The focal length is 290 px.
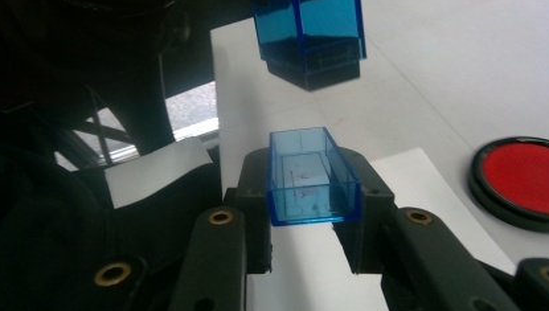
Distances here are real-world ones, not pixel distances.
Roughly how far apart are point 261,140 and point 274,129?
0.061ft

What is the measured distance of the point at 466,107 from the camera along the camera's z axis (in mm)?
244

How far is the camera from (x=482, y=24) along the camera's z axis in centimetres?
31.6

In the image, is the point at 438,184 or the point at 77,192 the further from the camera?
the point at 77,192

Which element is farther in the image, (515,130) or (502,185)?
(515,130)

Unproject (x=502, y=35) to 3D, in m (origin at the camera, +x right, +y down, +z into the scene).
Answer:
(0.237, -0.126, 0.296)

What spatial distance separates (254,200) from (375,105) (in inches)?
8.97

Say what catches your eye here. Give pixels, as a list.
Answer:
- clear blue cap (311,176)

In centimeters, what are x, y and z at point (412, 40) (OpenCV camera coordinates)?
(15.8, -13.2, 32.6)

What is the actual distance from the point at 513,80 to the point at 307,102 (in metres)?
0.184

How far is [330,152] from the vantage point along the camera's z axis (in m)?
0.108

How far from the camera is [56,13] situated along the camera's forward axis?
0.253 metres

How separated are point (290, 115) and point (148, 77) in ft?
0.717

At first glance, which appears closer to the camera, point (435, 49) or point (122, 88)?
point (435, 49)

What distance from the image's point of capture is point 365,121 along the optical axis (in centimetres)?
26.1

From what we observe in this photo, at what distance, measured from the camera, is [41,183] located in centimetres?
26.8

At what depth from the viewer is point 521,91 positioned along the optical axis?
0.241m

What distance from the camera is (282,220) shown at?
0.254 ft
